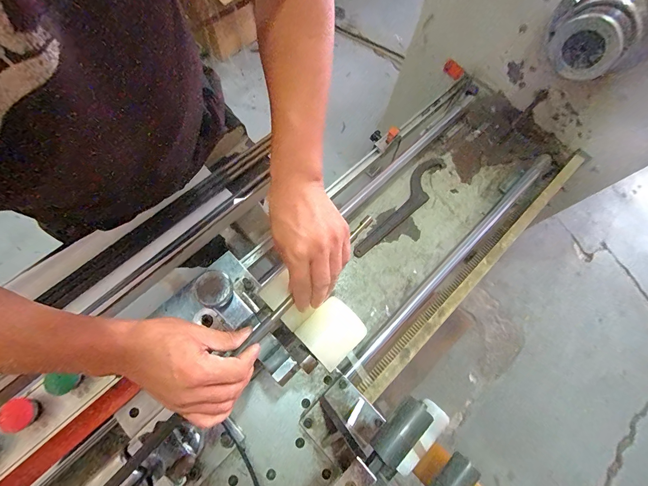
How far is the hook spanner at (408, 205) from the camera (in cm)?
73.8
